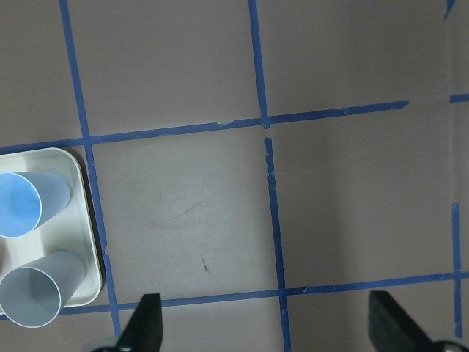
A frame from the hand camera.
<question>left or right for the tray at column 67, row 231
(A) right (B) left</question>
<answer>(B) left</answer>
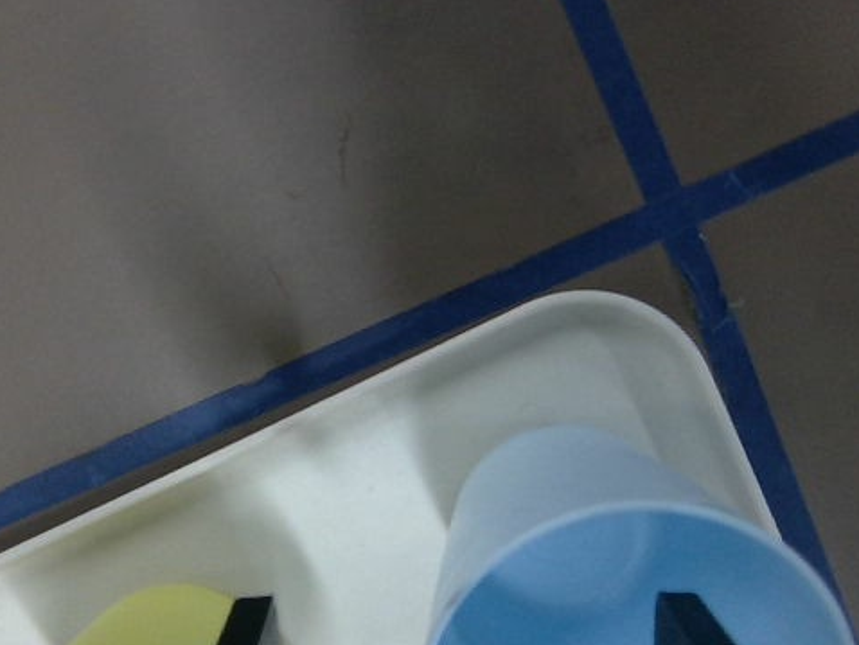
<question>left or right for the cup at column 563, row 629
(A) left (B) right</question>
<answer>(B) right</answer>
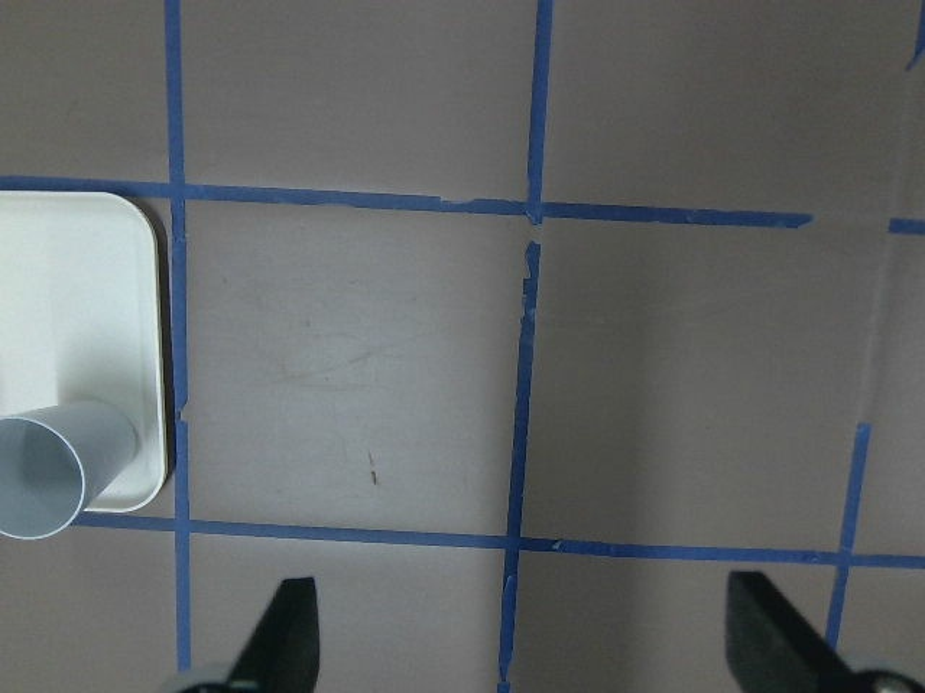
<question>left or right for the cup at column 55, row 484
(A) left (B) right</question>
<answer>(A) left</answer>
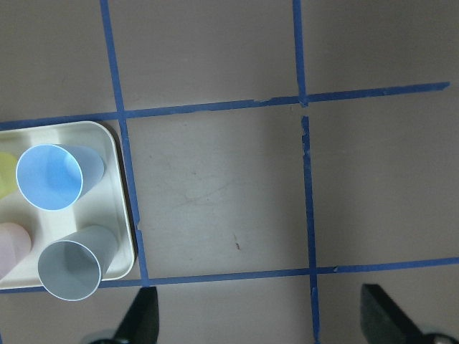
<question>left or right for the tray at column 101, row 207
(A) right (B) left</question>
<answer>(B) left</answer>
